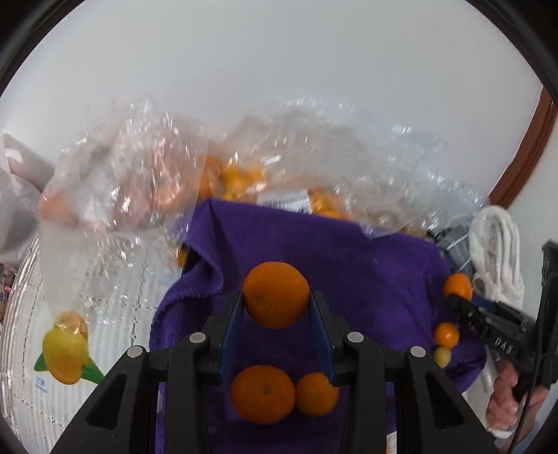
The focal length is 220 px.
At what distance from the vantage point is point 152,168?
0.161m

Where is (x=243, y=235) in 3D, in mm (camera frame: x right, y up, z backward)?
(-31, 6, -201)

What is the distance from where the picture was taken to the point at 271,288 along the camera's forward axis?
110 millimetres

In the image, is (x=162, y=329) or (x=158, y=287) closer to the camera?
(x=162, y=329)

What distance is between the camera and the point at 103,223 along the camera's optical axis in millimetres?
149

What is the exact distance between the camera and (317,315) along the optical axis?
3.71 inches

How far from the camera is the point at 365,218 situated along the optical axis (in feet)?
0.780

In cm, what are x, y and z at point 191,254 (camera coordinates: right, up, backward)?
(-6.3, -0.9, -15.1)

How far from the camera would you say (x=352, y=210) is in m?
0.236

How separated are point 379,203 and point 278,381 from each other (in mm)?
230

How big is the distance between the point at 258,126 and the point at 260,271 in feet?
0.603

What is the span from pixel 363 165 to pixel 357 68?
5.24 inches

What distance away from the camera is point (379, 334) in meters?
0.179

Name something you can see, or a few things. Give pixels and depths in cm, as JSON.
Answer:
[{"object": "tablecloth", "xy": [105, 314], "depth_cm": 12.4}, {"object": "purple cloth", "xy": [349, 265], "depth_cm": 22.6}]

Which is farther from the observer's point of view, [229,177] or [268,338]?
[229,177]

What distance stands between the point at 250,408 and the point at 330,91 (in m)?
0.317

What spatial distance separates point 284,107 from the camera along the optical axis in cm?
21.8

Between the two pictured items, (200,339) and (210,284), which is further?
(210,284)
